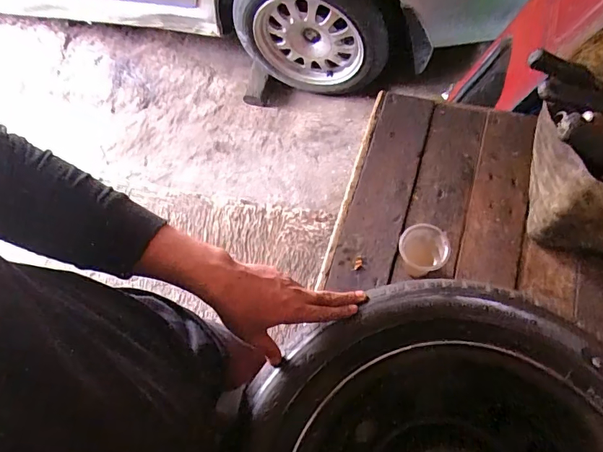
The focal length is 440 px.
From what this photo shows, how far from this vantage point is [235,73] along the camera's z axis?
197.0 cm

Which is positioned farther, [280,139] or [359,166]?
[280,139]

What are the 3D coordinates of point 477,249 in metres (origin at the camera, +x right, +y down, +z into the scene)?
(0.290, 0.038, 0.716)

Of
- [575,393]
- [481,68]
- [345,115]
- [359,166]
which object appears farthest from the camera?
[345,115]

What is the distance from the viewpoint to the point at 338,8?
1407 millimetres

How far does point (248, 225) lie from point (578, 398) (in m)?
1.147

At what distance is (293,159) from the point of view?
1730 millimetres

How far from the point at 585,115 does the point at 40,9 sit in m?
2.102

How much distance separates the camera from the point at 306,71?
1745mm

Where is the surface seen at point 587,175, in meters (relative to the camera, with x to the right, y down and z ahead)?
(0.359, -0.063, 0.542)

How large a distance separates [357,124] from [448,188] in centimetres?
98.5

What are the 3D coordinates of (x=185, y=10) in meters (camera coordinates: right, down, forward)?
(-0.409, -0.760, 1.577)

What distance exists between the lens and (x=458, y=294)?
52.4 cm

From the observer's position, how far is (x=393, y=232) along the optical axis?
29.08 inches

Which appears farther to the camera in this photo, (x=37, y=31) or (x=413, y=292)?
(x=37, y=31)

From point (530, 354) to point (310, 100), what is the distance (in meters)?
1.573

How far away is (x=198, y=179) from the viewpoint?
1.622 m

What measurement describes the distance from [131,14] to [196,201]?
2.512 ft

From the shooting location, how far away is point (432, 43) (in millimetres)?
1539

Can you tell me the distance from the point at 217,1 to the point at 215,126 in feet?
1.462

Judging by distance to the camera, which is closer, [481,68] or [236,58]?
[481,68]

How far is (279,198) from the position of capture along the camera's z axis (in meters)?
1.611

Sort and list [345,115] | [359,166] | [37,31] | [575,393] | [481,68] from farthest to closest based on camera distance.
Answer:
[37,31]
[345,115]
[481,68]
[359,166]
[575,393]
